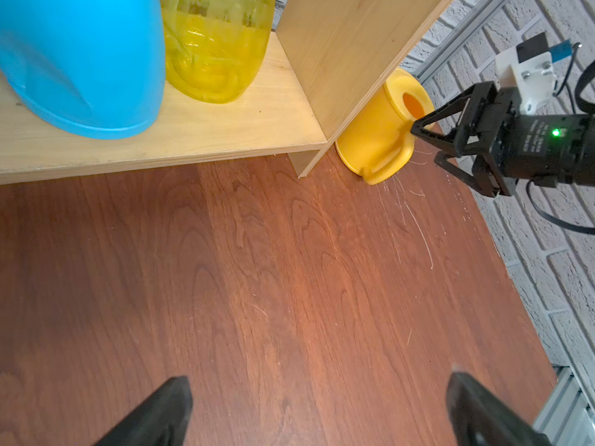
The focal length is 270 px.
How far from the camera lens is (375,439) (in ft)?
0.95

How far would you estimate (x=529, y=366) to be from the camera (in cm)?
45.8

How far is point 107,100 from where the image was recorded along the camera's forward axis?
0.18 metres

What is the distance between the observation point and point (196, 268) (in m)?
0.28

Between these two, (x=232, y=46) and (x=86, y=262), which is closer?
(x=232, y=46)

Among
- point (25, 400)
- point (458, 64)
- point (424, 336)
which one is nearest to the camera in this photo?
point (25, 400)

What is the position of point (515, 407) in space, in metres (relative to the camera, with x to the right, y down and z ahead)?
(0.349, 0.277, 0.403)

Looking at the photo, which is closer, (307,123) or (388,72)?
(388,72)

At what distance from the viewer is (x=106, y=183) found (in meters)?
0.27

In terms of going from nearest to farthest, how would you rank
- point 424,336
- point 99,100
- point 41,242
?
point 99,100
point 41,242
point 424,336

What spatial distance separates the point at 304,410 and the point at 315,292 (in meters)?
0.11

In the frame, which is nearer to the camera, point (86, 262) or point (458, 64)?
point (86, 262)

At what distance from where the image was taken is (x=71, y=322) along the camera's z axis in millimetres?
222

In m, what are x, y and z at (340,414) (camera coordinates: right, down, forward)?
(0.047, 0.190, 0.284)

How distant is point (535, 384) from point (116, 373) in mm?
627

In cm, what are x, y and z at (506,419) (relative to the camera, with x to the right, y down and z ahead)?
(5.5, 4.8, 6.6)

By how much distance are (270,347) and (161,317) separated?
104 mm

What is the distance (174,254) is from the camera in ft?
0.89

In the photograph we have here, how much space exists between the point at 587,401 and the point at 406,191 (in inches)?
21.34

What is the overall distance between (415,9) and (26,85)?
26.1cm

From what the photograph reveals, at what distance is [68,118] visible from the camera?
0.19m

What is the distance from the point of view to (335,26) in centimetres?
27.2

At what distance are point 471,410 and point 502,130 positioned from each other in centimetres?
26.2
